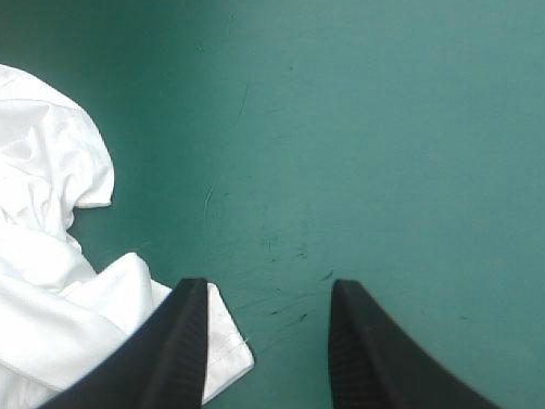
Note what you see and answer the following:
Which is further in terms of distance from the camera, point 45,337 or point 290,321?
point 290,321

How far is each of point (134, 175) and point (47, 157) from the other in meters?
0.064

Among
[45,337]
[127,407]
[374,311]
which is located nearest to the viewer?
[127,407]

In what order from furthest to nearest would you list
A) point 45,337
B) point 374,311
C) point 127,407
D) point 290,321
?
point 290,321, point 45,337, point 374,311, point 127,407

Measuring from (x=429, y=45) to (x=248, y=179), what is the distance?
16.5 cm

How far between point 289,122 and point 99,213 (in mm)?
154

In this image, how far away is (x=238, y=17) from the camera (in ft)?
1.356

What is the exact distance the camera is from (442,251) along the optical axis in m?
0.359

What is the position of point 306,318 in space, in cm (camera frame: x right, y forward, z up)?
(2.3, 36.0, -7.5)

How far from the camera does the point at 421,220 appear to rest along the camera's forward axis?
365 millimetres

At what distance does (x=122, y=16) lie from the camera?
0.425m

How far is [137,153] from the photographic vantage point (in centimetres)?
39.8

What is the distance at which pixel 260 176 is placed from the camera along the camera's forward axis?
1.260ft

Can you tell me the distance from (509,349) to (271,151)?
200 mm

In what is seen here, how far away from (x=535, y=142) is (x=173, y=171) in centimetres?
25.3

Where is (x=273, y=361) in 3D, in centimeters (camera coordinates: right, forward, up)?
(0.0, 35.7, -10.2)

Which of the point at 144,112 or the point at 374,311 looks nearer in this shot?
the point at 374,311

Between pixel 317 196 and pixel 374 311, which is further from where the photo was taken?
pixel 317 196

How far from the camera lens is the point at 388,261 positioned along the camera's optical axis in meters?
0.362

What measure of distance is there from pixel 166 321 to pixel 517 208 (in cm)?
31.8

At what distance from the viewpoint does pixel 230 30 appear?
1.350ft

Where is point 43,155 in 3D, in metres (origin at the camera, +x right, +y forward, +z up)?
(-0.168, 0.391, 0.036)

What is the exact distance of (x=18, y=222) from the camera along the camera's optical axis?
0.372 metres
